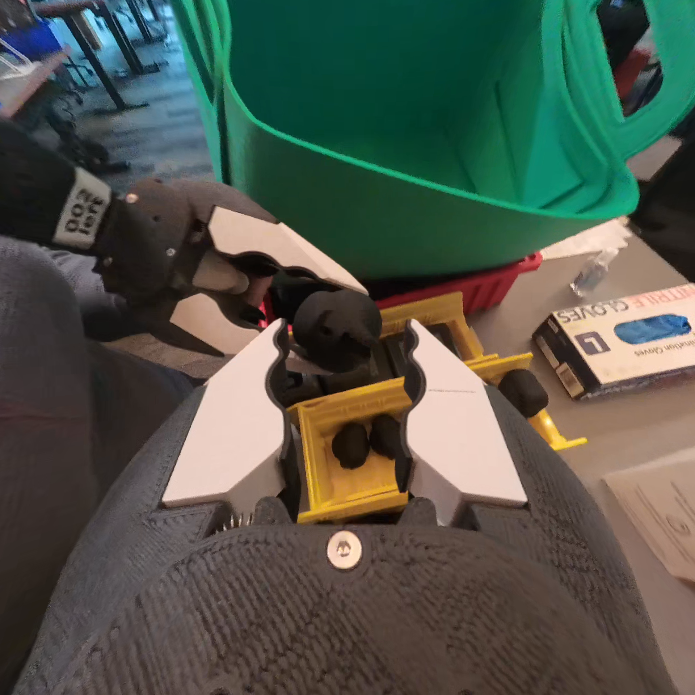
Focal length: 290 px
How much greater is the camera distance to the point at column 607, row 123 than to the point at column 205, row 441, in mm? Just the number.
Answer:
217
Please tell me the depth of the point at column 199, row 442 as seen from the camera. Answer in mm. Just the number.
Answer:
74
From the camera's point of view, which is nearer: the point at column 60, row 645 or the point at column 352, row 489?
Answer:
point at column 60, row 645
